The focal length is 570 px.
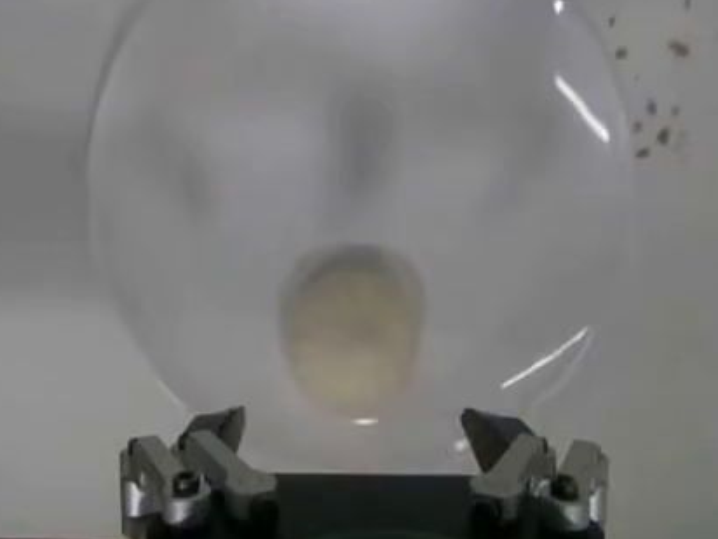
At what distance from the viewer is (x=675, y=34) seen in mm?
385

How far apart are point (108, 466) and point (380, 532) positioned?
244 mm

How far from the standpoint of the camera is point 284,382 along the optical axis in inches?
13.29

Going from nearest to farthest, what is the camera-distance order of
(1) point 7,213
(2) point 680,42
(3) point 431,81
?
1. (1) point 7,213
2. (3) point 431,81
3. (2) point 680,42

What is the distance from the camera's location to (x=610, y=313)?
387mm

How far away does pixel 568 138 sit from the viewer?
363 mm

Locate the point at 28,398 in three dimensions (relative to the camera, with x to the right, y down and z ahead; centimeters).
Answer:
(-18.9, 7.4, 31.4)

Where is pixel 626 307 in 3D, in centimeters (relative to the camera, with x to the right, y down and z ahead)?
(17.9, 2.6, 39.1)

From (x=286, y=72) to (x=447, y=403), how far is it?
22.3 cm

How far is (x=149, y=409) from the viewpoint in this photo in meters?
0.328

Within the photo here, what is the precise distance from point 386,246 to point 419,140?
6.7 centimetres

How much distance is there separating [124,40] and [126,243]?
10.6 cm

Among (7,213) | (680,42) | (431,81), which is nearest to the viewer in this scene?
(7,213)

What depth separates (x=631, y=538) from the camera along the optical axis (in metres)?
0.400

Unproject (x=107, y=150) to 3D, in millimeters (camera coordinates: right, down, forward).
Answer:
(-135, -64, 300)

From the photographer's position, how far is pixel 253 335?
335 millimetres

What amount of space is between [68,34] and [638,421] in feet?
1.418

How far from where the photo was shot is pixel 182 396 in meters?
0.321

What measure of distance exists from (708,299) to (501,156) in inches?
7.27

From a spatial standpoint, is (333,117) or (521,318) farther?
(521,318)

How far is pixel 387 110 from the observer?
0.343 metres

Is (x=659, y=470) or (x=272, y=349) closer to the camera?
(x=272, y=349)
